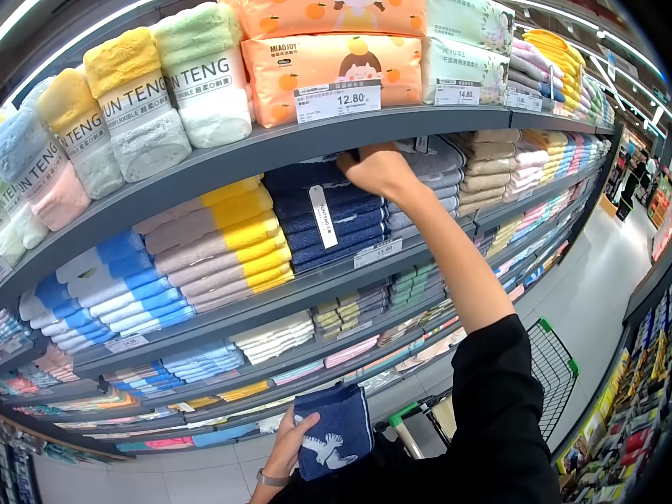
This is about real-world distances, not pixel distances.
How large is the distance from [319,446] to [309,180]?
45.8cm

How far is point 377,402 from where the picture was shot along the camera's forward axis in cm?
140.4

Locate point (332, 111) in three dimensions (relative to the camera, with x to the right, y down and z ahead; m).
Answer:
(0.000, -0.153, 0.253)

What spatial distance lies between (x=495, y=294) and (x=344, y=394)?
0.349 metres

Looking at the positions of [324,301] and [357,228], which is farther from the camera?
[324,301]

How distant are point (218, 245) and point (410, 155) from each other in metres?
0.342

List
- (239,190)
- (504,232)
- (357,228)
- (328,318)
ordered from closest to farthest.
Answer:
(239,190) → (357,228) → (328,318) → (504,232)

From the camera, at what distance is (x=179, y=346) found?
17.07 inches

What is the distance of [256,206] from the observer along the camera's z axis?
1.105ft

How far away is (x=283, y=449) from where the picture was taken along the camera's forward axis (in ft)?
1.178

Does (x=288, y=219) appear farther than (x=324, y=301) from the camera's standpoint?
No

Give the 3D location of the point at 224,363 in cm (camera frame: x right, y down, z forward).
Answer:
(-27.6, 28.1, 56.5)

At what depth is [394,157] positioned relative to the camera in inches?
12.03

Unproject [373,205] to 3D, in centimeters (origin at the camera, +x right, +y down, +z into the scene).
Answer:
(6.4, -7.8, 43.4)

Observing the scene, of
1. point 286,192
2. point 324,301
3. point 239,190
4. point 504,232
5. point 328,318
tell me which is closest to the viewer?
point 239,190

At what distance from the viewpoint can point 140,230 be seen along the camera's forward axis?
0.279m

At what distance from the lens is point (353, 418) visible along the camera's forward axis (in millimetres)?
447

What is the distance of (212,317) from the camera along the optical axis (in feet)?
1.382

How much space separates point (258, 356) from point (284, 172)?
1.549 ft

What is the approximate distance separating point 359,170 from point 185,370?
2.009 feet

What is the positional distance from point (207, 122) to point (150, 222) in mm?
165

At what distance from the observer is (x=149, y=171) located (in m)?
0.203
